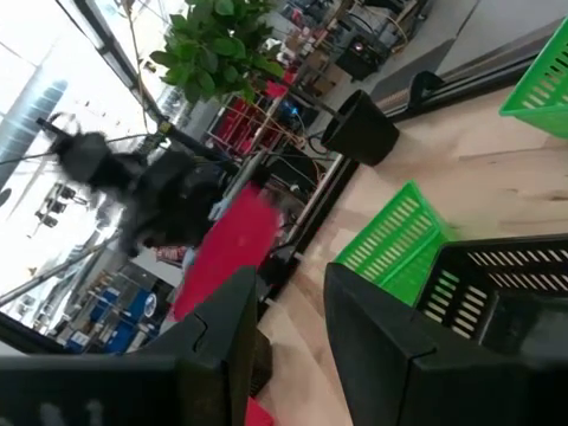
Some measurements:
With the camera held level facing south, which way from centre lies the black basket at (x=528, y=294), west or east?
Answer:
west
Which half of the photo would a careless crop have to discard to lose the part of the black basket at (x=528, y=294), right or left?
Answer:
right
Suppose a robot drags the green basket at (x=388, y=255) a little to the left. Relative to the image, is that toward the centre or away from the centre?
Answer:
toward the centre
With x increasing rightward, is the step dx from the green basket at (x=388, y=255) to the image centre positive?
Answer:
no
